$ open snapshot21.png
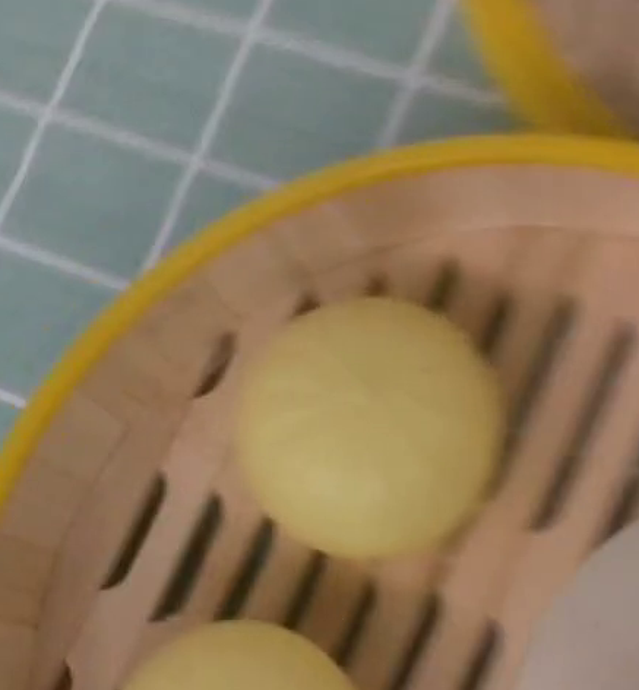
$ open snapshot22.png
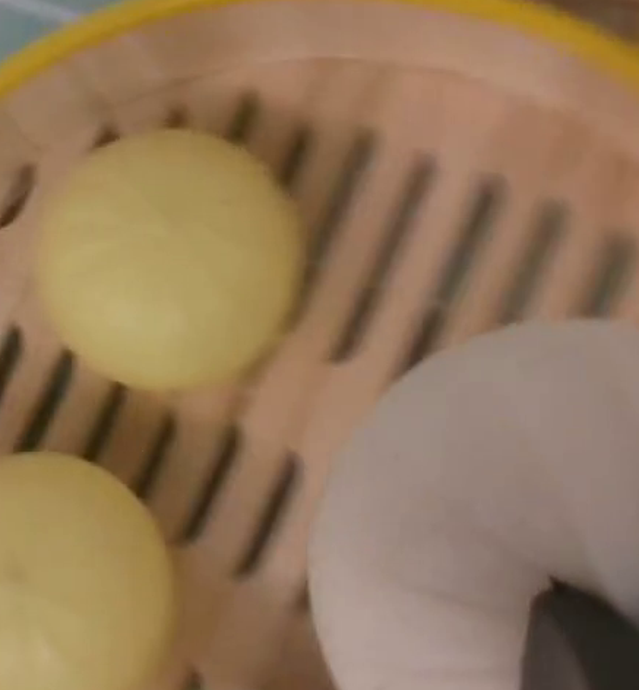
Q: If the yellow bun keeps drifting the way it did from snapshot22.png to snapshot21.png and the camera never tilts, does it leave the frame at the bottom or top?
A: bottom
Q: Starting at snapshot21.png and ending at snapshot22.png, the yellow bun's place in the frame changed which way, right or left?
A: left
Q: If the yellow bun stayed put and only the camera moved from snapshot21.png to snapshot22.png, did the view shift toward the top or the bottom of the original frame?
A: the bottom
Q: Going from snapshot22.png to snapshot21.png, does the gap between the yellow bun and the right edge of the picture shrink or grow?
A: shrink
